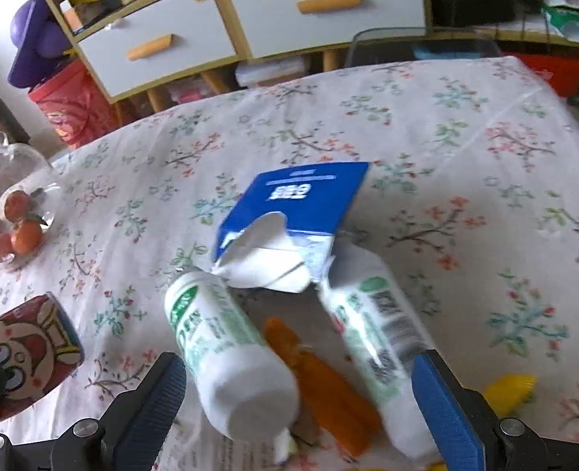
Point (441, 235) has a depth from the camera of 0.18 m.
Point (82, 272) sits 0.24 m from the camera.
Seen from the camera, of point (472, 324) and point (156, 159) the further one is point (156, 159).
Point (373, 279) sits 0.14 m from the camera.
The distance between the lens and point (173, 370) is 0.10 m.
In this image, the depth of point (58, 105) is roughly 0.73 m.
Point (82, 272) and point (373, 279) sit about 0.23 m from each other.
